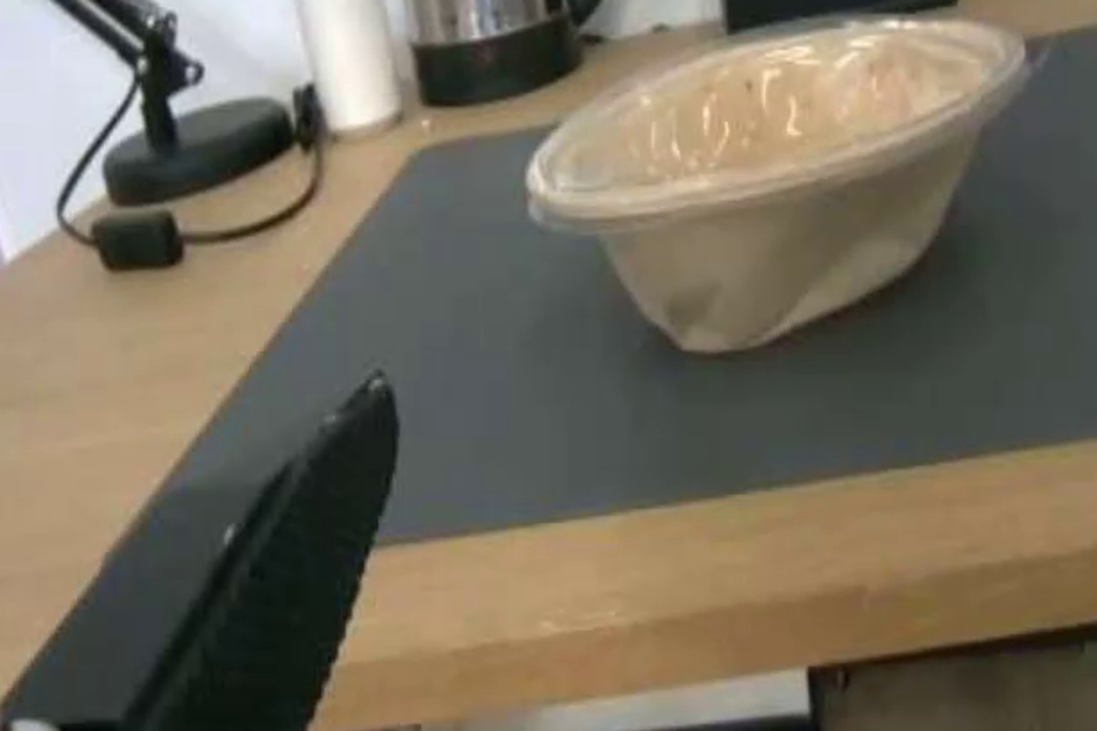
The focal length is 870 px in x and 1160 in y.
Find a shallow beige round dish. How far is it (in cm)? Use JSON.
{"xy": [766, 178], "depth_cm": 27.8}
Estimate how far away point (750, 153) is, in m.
0.397
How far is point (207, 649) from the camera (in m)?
0.079
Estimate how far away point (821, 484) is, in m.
0.268
